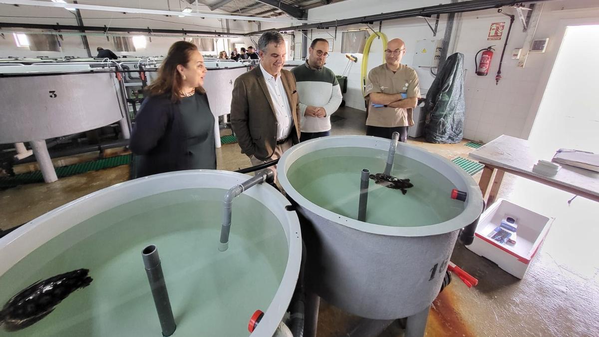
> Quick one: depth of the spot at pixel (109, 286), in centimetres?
approximately 100.0 centimetres
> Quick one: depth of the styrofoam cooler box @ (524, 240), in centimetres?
approximately 180.8 centimetres
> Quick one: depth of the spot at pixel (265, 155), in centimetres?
approximately 163.6 centimetres
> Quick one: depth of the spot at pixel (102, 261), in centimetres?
approximately 105.8 centimetres
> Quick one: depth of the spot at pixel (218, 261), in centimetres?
approximately 110.5 centimetres
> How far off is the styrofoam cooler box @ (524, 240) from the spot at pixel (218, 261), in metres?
approximately 1.772 metres
